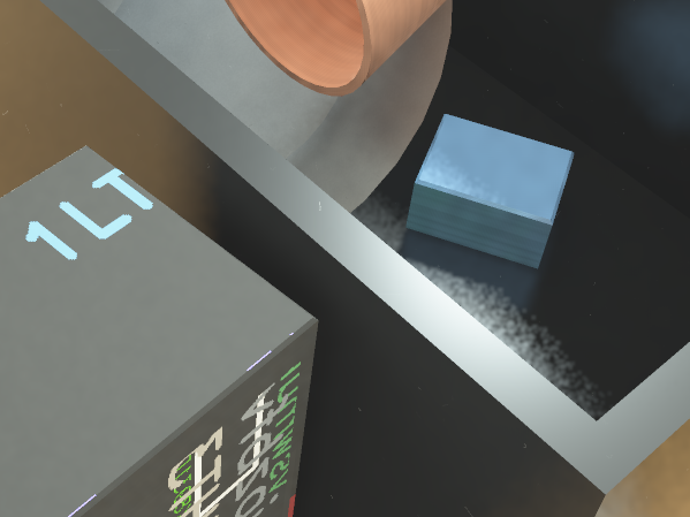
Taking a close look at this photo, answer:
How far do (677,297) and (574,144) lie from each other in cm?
9.8

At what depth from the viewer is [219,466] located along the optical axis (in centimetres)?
22.6

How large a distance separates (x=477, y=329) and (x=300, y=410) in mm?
45

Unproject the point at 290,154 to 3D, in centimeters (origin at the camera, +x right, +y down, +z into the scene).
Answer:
(-1.9, -3.6, 42.4)

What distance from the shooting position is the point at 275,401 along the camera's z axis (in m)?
0.230

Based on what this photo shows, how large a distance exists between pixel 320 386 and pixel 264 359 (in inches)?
1.59

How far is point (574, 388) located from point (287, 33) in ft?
0.615

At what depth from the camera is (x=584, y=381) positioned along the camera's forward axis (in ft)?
1.595

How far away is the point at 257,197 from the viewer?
23.6cm

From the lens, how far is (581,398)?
48.0cm

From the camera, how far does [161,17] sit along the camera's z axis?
1.511 feet

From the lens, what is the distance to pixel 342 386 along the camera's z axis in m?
0.247

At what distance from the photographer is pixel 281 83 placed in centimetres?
43.4

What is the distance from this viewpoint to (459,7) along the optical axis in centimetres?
60.1

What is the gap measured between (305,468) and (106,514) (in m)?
0.086

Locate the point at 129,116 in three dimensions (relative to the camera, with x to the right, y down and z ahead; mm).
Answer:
(-46, -30, 261)

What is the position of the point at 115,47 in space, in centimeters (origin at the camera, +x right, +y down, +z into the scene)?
(-4.8, -4.5, 25.9)
